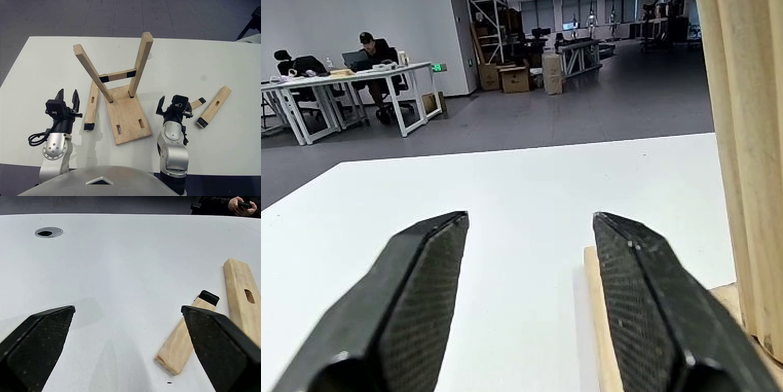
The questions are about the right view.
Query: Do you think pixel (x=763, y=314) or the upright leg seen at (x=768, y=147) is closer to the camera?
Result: The upright leg seen at (x=768, y=147).
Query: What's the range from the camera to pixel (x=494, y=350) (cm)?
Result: Roughly 20.2cm.
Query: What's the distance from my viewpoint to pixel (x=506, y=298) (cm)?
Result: Roughly 24.2cm.
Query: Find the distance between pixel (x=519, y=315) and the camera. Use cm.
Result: Roughly 22.4cm.
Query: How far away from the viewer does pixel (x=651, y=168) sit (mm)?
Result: Roughly 415mm.
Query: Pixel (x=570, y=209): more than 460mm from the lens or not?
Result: No.
